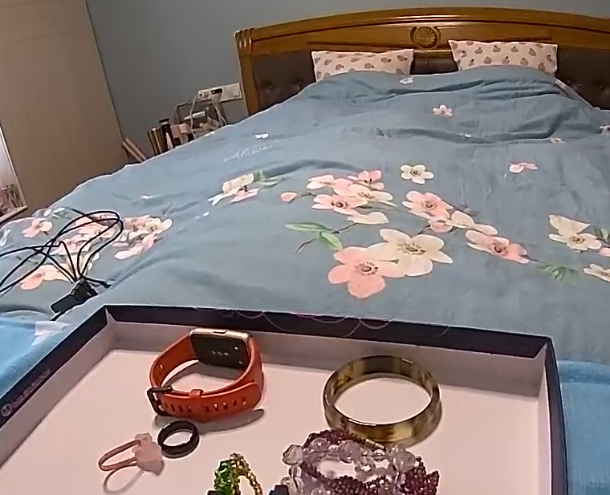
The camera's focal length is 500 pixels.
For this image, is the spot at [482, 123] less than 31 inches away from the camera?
Nope
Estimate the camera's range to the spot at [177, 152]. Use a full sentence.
Along the camera's viewing axis, the spot at [177, 152] is 59.9 inches out.
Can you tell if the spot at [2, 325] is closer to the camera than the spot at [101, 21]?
Yep
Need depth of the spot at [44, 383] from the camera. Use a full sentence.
From the lens, the spot at [44, 383] is about 11.0 inches away.
